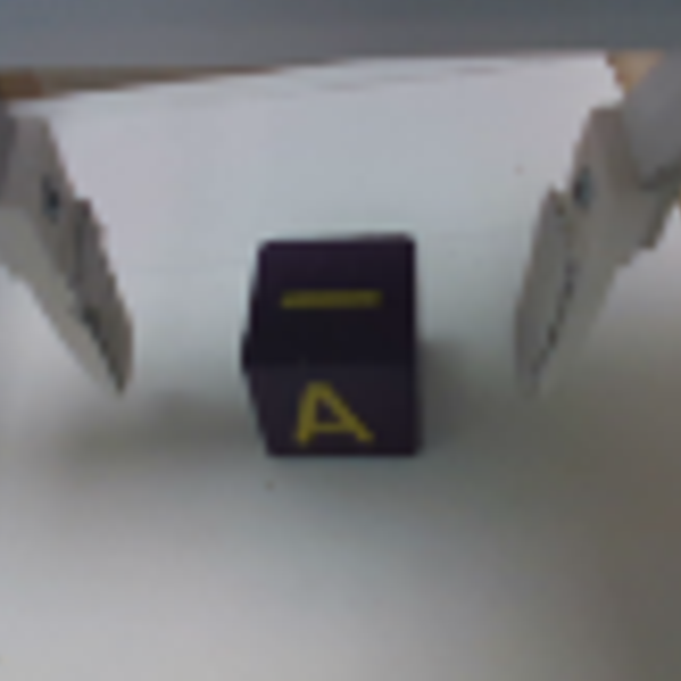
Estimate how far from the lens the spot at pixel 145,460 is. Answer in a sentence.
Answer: From where the picture was taken, the spot at pixel 145,460 is about 0.200 m away.
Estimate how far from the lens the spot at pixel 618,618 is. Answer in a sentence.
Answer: From where the picture was taken, the spot at pixel 618,618 is about 0.166 m away.
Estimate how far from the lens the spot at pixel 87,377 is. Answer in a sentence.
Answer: From where the picture was taken, the spot at pixel 87,377 is about 0.217 m away.
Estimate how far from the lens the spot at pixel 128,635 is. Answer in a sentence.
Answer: From where the picture was taken, the spot at pixel 128,635 is about 0.175 m away.
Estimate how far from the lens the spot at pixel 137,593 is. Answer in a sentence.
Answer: From where the picture was taken, the spot at pixel 137,593 is about 0.180 m away.
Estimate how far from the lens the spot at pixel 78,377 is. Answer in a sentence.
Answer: From where the picture was taken, the spot at pixel 78,377 is about 0.217 m away.
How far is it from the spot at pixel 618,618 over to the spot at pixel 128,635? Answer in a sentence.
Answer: The straight-line distance between the spot at pixel 618,618 and the spot at pixel 128,635 is 0.095 m.
